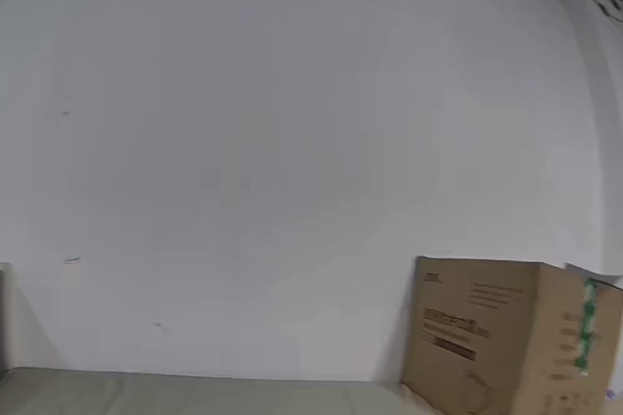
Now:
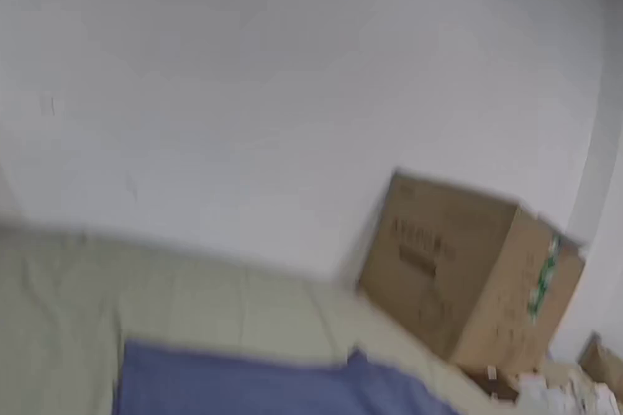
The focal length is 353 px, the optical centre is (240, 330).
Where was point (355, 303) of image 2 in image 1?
[401, 403]
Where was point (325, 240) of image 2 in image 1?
[359, 345]
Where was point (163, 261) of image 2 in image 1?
[197, 398]
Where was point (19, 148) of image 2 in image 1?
[50, 300]
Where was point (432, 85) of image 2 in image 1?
[429, 157]
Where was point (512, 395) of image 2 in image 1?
out of view
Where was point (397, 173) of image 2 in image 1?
[419, 262]
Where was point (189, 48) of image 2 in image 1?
[188, 183]
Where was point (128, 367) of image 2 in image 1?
out of view
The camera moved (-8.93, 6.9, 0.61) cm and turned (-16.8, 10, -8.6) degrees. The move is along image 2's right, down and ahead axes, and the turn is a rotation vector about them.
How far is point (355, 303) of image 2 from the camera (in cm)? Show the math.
Same point in image 1: (401, 403)
Lens distortion: too large to triangulate
Depth by eye ~ 119.0 cm
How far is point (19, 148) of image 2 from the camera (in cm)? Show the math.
Same point in image 1: (50, 300)
Lens distortion: too large to triangulate
Depth by eye ~ 90.8 cm
